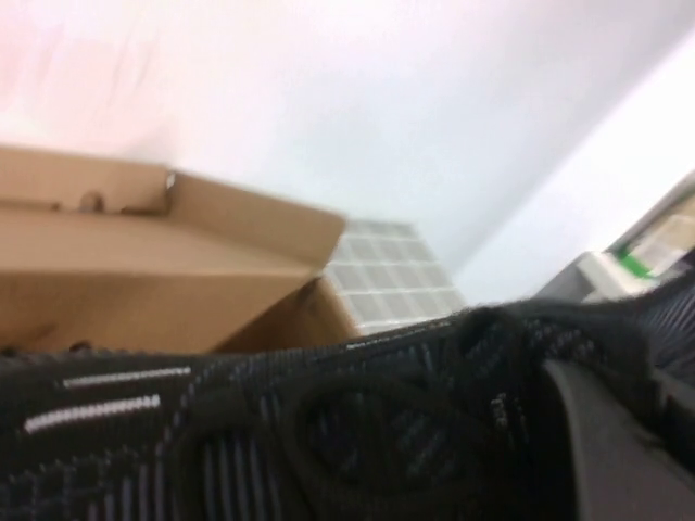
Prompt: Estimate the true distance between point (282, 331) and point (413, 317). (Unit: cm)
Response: 30.3

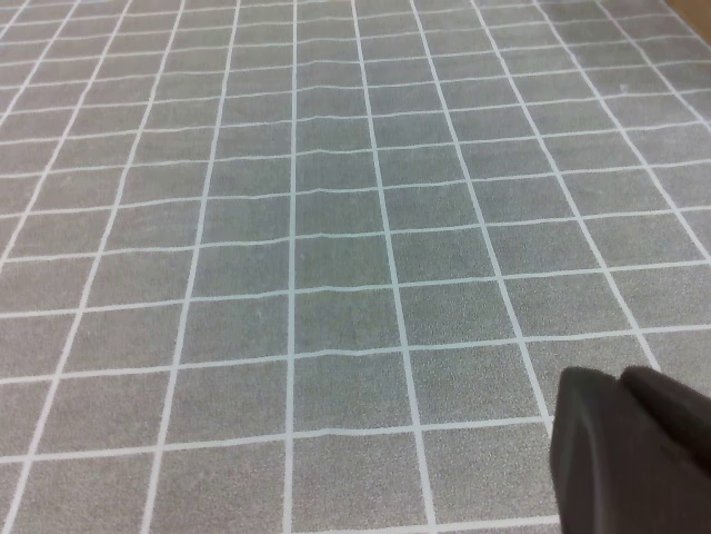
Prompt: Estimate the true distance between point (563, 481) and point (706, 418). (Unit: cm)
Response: 2.8

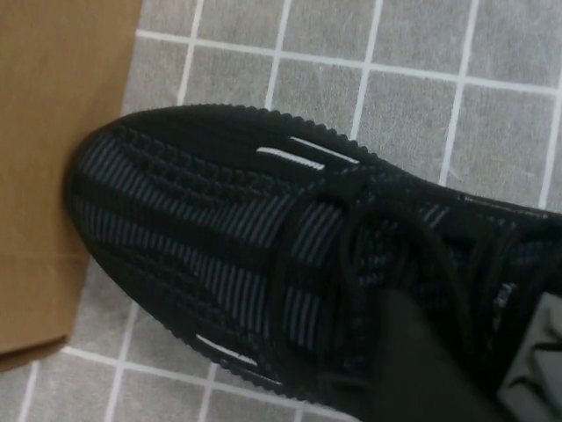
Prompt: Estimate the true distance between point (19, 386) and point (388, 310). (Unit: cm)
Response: 21.6

